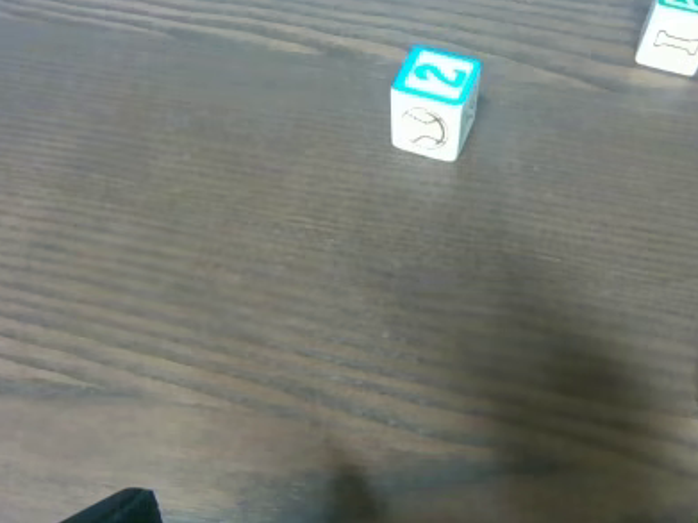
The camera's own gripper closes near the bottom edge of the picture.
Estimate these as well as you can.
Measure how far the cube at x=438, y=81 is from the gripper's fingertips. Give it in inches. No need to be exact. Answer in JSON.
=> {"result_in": 7}
